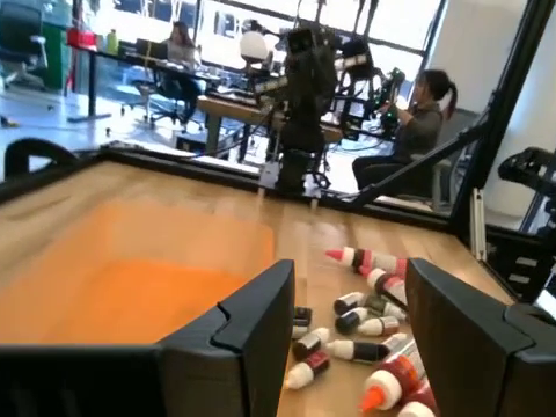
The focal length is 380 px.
the bottle seen at 392,382 relative to gripper: 4.9 cm to the right, 18.0 cm down, 14.4 cm forward
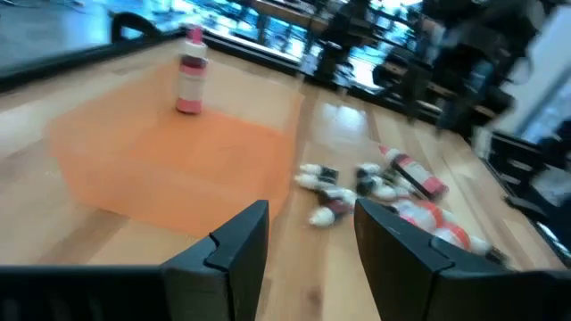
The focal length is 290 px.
the white cap seen at 194,48 relative to gripper: 12.8 cm to the left, 6.8 cm up, 29.4 cm forward
